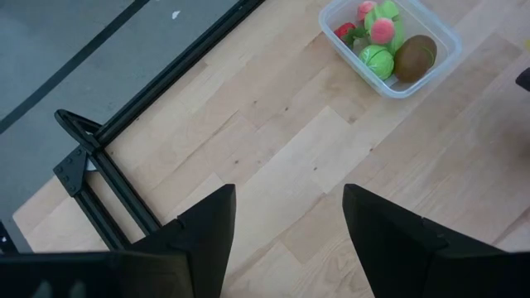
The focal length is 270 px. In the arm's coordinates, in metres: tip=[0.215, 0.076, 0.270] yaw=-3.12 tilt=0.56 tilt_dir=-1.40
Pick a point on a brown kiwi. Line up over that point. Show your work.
Brown kiwi: at (414, 55)
Spot straight below the gripper: (294, 205)
Offset right in the image ≈ 0.163 m
Offset up in the image ≈ 0.194 m
Image right, in the arm's axes = (cos(yaw), sin(yaw)) = (cos(-3.12), sin(-3.12)) = (-1.000, -0.022)
Image up, in the arm's axes = (-sin(yaw), cos(yaw)) = (0.022, -1.000)
Move = offset right · image right + offset up · image up = 0.163 · (-1.000, -0.022) + 0.194 · (0.022, -1.000) = (-0.159, -0.198) m
Goal = tip + move = (0.215, 0.076) + (-0.159, -0.198) = (0.056, -0.122) m
Distance to move = √((-0.159)² + (-0.198)²) = 0.254 m
Lined up to begin with (within 0.02 m)? 0.254 ≥ 0.02, so no
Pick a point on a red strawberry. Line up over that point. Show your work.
Red strawberry: at (345, 32)
Spot straight below the gripper: (294, 205)
Offset right in the image ≈ 0.081 m
Offset up in the image ≈ 0.250 m
Image right, in the arm's axes = (cos(yaw), sin(yaw)) = (cos(-3.12), sin(-3.12)) = (-1.000, -0.022)
Image up, in the arm's axes = (-sin(yaw), cos(yaw)) = (0.022, -1.000)
Move = offset right · image right + offset up · image up = 0.081 · (-1.000, -0.022) + 0.250 · (0.022, -1.000) = (-0.075, -0.252) m
Goal = tip + move = (0.215, 0.076) + (-0.075, -0.252) = (0.140, -0.176) m
Distance to move = √((-0.075)² + (-0.252)²) = 0.263 m
Lined up to begin with (within 0.02 m)? 0.263 ≥ 0.02, so no
